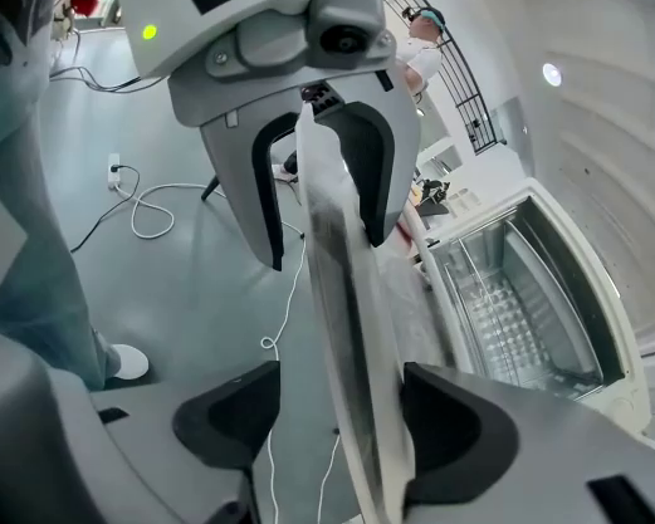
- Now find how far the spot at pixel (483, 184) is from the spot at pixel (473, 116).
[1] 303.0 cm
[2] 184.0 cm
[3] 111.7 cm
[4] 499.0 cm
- [2]
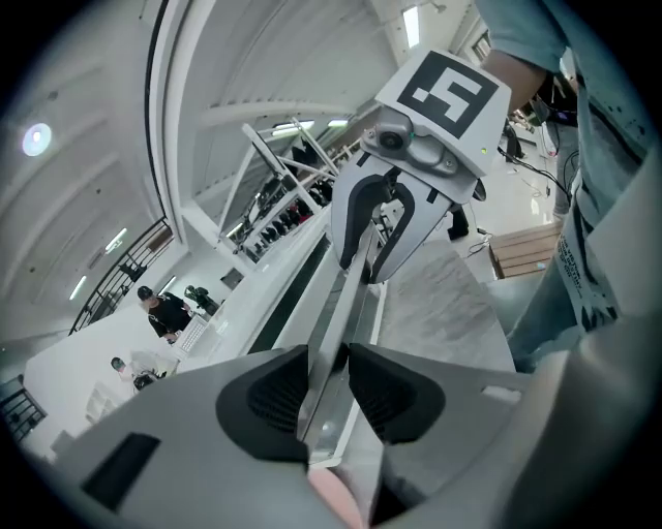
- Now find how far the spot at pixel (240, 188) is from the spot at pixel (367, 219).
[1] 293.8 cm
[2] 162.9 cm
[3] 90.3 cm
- [2]
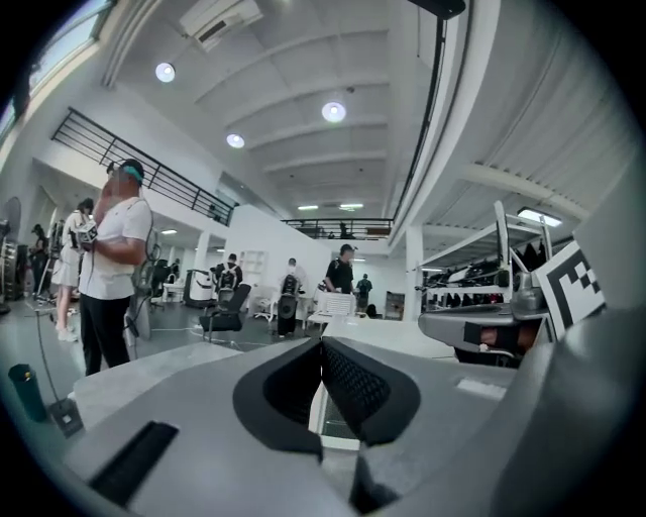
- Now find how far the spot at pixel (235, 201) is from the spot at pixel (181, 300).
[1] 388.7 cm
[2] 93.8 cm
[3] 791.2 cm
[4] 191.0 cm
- [1]
